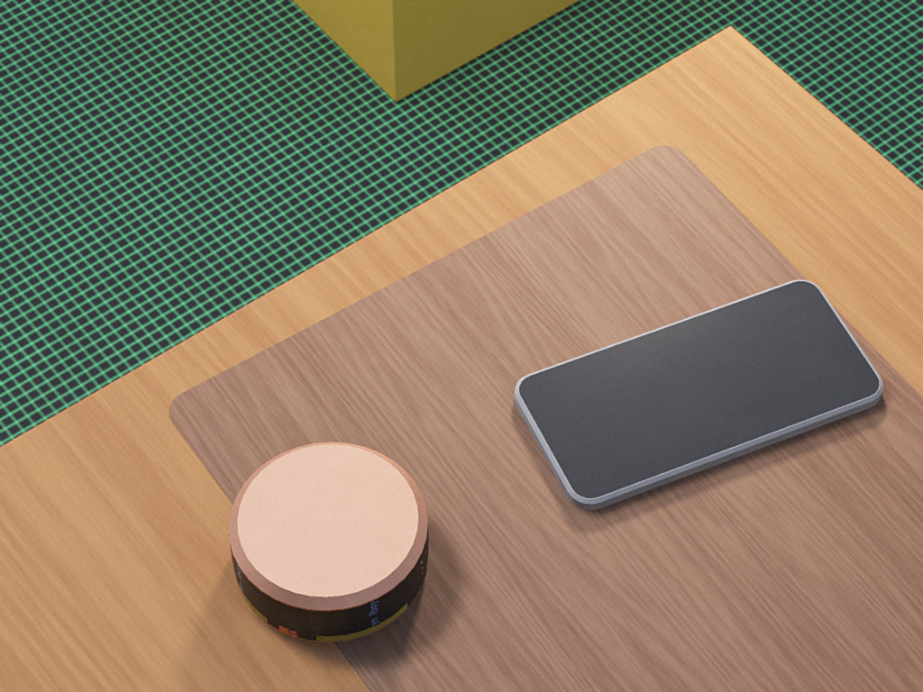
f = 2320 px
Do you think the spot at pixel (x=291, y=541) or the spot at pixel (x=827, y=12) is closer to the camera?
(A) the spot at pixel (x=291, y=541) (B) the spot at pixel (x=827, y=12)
(A) the spot at pixel (x=291, y=541)
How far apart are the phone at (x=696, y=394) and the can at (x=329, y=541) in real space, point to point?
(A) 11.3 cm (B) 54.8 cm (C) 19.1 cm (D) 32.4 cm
(C) 19.1 cm
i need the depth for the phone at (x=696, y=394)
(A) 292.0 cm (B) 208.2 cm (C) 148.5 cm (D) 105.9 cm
(D) 105.9 cm
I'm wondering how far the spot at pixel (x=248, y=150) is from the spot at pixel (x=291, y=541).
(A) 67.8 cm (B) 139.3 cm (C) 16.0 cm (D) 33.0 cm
(B) 139.3 cm
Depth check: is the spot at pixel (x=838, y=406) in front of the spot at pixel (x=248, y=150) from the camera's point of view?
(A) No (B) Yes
(B) Yes
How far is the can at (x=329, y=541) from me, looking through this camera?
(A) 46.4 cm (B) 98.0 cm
(B) 98.0 cm
